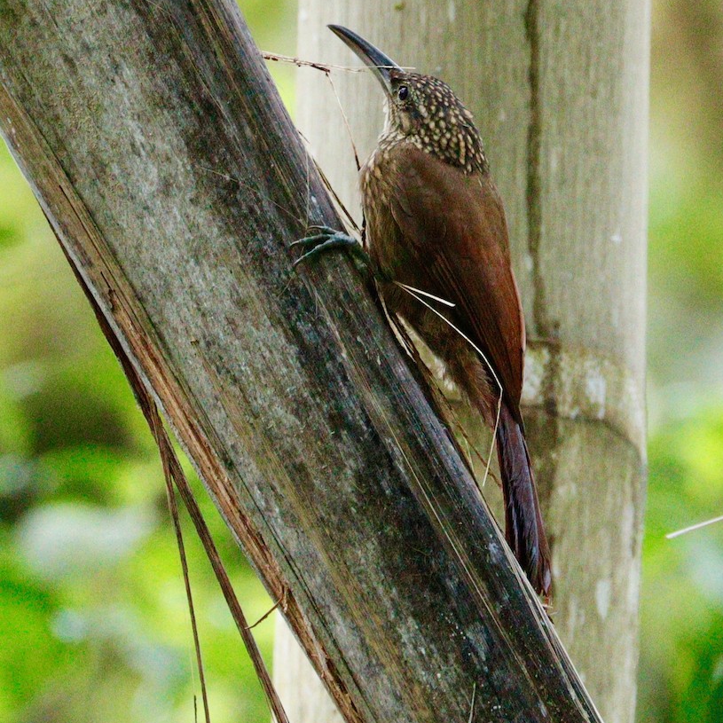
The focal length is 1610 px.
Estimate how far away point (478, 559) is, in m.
0.440
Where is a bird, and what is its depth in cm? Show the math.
Location: (451, 271)
Endpoints: (353, 32), (549, 599)
Span in pixels = √((549 - 353)² + (599 - 32)²) = 600 px
True span ≈ 22.0 cm
Distance = focal length · true span / span in pixels = 1610 · 22.0 / 600 = 59.0 cm
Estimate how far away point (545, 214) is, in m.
0.562
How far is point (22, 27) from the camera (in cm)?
42.3
